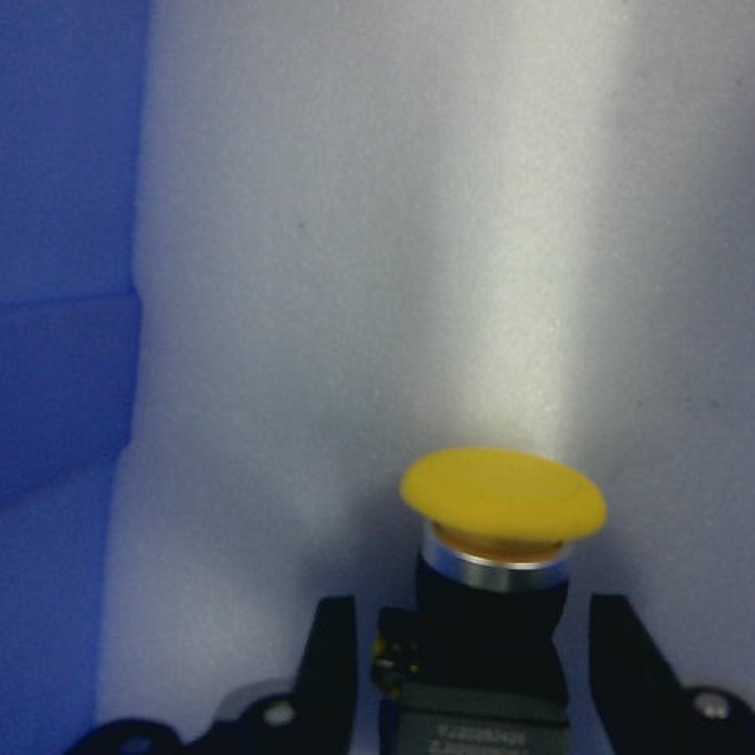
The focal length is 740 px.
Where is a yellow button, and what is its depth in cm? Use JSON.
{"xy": [480, 491], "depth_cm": 14.5}
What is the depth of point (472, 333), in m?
0.16
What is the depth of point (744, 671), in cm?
17.1
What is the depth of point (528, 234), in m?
0.16
